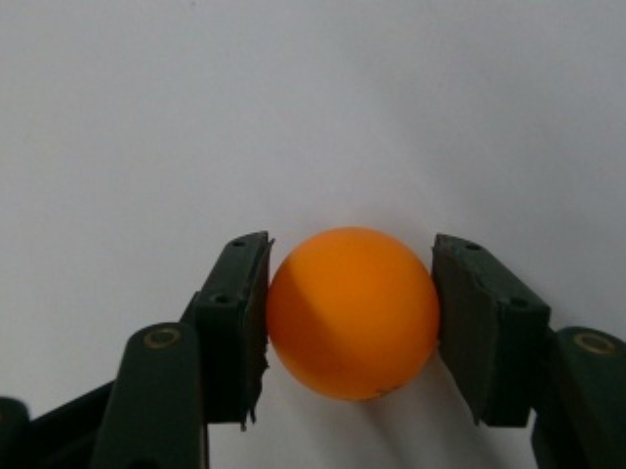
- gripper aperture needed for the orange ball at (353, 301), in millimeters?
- 33 mm.
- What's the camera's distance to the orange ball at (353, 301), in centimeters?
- 7.7 cm.
